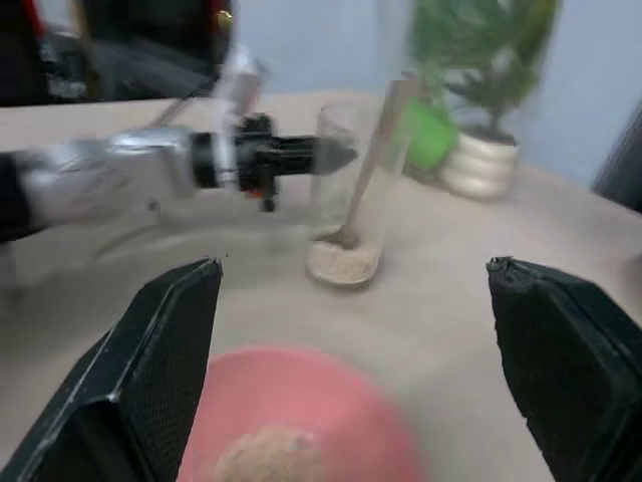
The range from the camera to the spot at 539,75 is 43cm.
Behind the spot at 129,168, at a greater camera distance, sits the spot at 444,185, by 24cm.
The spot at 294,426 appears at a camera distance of 22cm.
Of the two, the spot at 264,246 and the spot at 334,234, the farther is the spot at 264,246.
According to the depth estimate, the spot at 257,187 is 31cm from the camera.
